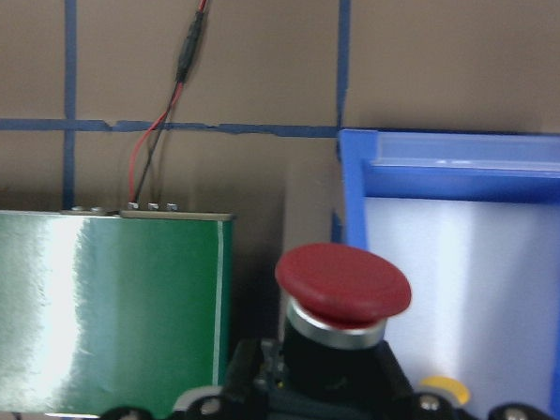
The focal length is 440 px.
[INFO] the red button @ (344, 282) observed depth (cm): 13.4
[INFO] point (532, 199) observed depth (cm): 34.2
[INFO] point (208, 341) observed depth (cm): 32.1
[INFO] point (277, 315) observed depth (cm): 38.8
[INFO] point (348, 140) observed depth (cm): 32.1
